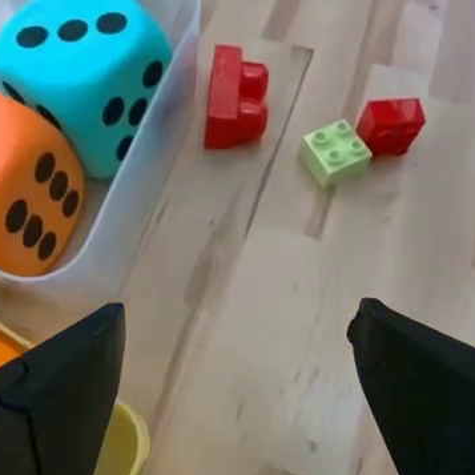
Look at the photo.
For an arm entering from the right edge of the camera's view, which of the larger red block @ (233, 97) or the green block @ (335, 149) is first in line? the green block
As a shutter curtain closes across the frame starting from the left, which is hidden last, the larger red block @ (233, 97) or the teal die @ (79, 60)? the larger red block
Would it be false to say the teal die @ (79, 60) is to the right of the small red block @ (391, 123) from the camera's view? yes
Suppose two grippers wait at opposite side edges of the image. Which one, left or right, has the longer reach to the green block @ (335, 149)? left
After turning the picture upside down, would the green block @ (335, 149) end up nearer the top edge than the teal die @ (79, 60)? yes
